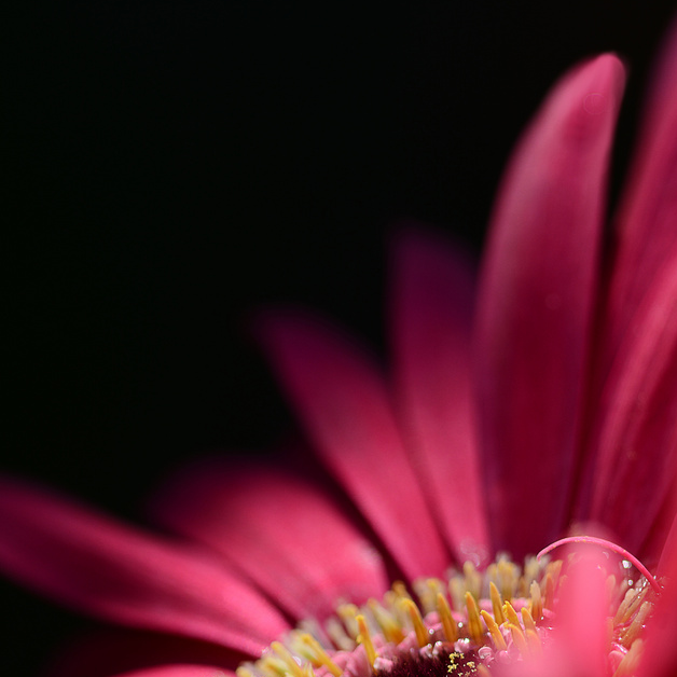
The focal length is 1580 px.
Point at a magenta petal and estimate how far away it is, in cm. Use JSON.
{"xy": [541, 307], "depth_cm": 7.9}
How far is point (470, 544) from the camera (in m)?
0.09
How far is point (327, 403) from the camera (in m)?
0.09
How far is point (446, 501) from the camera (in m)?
0.09
